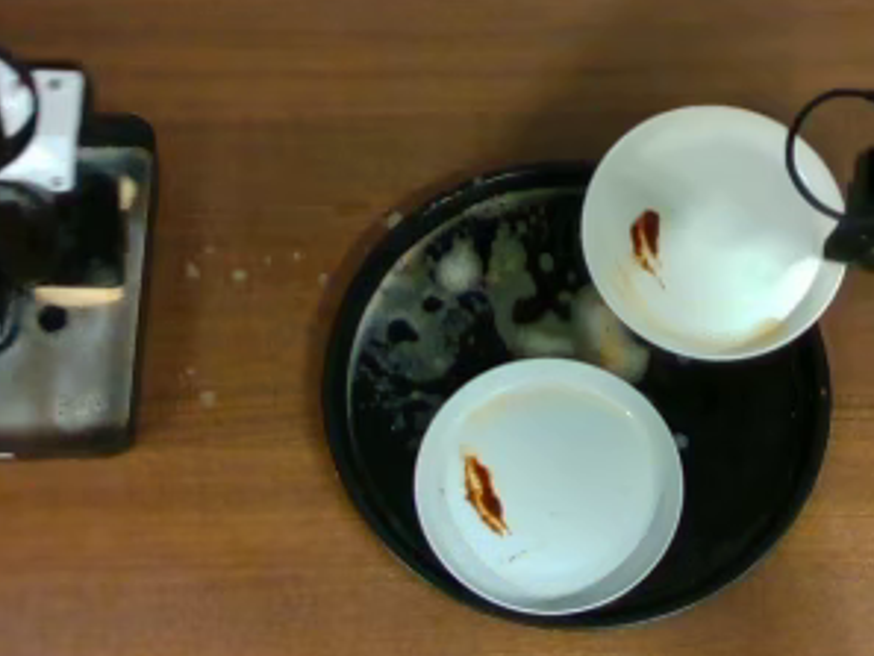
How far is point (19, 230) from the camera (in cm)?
64.7
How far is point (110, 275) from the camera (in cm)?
78.0
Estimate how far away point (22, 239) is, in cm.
64.9
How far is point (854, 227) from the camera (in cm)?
83.3
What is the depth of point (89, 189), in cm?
77.3
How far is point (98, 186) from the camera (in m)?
0.772
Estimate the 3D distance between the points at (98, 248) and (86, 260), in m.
0.010
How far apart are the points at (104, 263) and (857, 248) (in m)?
0.455
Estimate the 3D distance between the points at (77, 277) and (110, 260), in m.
0.022
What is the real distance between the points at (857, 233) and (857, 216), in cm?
1.2
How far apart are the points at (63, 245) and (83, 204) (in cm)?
3.2
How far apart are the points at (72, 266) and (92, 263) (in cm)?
1.2
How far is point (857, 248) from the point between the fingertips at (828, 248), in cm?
10.1
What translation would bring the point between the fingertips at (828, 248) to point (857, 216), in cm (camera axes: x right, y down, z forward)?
-0.7, -1.2, -10.4
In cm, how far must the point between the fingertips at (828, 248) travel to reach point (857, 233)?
10.8
